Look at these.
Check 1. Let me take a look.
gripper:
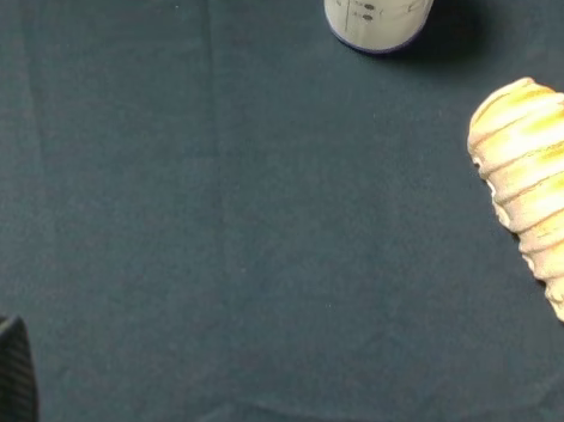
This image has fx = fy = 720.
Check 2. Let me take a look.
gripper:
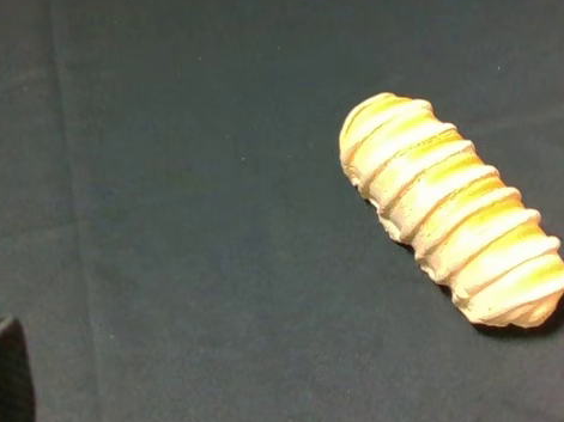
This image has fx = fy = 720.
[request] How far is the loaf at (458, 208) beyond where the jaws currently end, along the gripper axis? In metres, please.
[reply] 0.220
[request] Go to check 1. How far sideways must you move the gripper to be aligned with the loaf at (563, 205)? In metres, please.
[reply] right 0.135
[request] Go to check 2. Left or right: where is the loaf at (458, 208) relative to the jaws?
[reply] right
